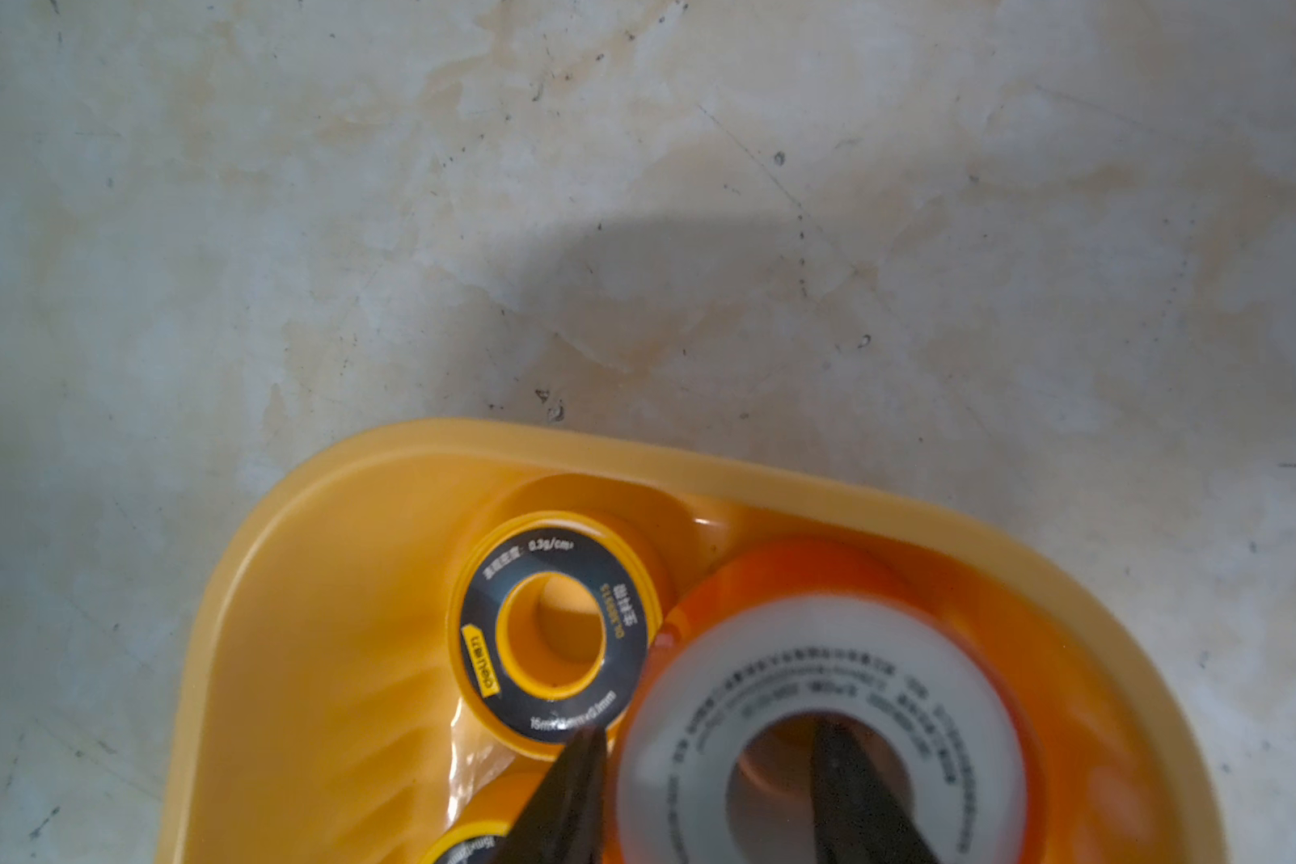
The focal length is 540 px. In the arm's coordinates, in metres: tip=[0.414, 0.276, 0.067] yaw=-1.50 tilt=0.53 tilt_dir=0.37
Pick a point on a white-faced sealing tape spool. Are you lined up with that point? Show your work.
White-faced sealing tape spool: at (808, 654)
Where the gripper would land: (693, 759)
Offset right in the image ≈ 0.020 m
Offset up in the image ≈ 0.021 m
Image right, in the arm's axes = (cos(yaw), sin(yaw)) = (cos(-1.50), sin(-1.50)) = (0.071, -0.997)
Image up, in the arm's axes = (-sin(yaw), cos(yaw)) = (0.997, 0.071)
Move = offset right × image right + offset up × image up = 0.020 × (0.071, -0.997) + 0.021 × (0.997, 0.071) = (0.022, -0.018) m
New position = tip + move = (0.414, 0.276) + (0.022, -0.018) = (0.436, 0.258) m
Distance to move = √(0.022² + (-0.018)²) = 0.028 m
Lined up (within 0.02 m)? 0.028 ≥ 0.02, so no
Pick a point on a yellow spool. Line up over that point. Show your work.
Yellow spool: at (560, 596)
Where the gripper would land: (693, 759)
Offset right in the image ≈ -0.042 m
Offset up in the image ≈ 0.016 m
Image right, in the arm's axes = (cos(yaw), sin(yaw)) = (cos(-1.50), sin(-1.50)) = (0.071, -0.997)
Image up, in the arm's axes = (-sin(yaw), cos(yaw)) = (0.997, 0.071)
Move = offset right × image right + offset up × image up = -0.042 × (0.071, -0.997) + 0.016 × (0.997, 0.071) = (0.013, 0.043) m
New position = tip + move = (0.414, 0.276) + (0.013, 0.043) = (0.427, 0.319) m
Distance to move = √(0.013² + 0.043²) = 0.045 m
Already lined up (within 0.02 m)? 0.045 ≥ 0.02, so no
